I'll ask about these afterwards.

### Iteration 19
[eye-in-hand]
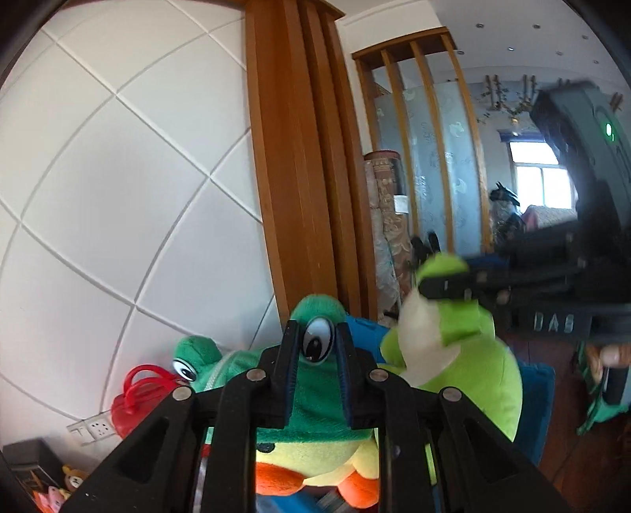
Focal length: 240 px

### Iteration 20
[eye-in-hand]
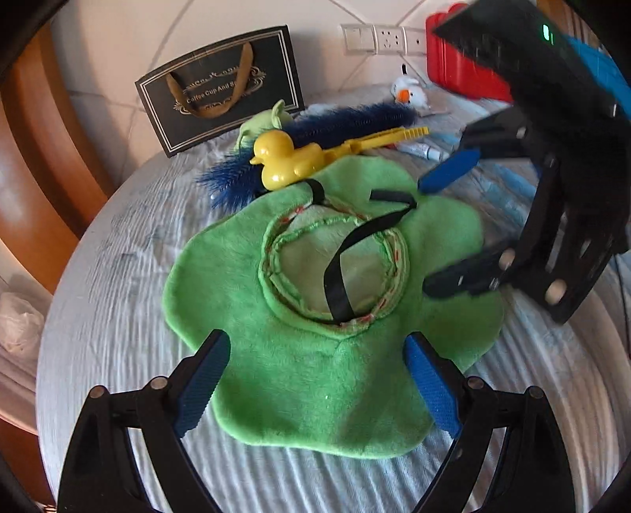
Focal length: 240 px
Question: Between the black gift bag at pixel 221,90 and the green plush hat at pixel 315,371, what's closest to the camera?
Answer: the green plush hat

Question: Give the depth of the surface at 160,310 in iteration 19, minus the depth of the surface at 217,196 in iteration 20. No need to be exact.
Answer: 14 inches

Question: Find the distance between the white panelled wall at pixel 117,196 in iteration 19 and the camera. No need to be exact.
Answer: 17 inches

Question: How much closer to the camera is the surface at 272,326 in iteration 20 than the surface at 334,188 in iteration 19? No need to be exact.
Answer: 27 inches

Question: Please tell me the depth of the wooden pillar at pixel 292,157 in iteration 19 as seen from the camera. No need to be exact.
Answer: 28 inches

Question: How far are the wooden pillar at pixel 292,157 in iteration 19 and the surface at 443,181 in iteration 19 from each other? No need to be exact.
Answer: 35 inches

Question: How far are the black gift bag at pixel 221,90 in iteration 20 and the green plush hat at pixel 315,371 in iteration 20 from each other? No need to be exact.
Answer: 17 inches

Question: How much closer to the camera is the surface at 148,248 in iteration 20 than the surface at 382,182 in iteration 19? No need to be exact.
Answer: 36 inches

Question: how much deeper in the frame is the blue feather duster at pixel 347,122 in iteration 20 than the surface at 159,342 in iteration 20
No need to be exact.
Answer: 4 inches

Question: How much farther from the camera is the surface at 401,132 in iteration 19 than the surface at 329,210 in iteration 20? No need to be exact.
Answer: 41 inches

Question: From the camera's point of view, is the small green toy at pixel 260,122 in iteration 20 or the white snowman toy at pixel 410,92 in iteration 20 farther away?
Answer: the white snowman toy

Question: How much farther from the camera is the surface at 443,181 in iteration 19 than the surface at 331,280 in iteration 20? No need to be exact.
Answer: 40 inches

